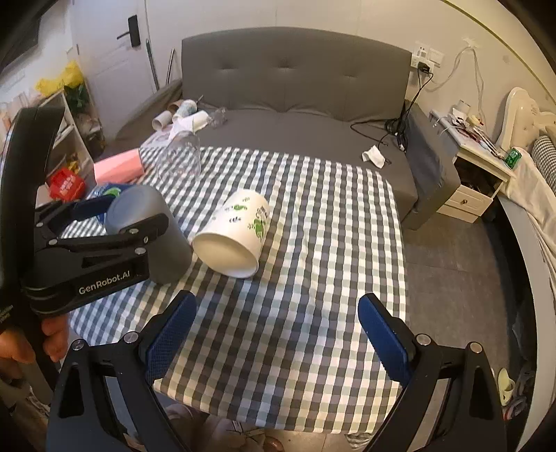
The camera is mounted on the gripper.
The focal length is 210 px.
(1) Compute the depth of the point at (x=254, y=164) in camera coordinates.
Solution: Somewhere near 35.1cm.
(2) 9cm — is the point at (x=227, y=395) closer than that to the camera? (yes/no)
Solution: No
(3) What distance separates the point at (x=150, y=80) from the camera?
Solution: It's about 97.7cm away.
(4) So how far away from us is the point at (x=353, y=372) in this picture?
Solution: I'd estimate 17.4cm.
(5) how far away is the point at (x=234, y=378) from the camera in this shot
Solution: I'd estimate 17.2cm.
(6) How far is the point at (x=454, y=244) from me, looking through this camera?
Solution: 87.4cm from the camera.
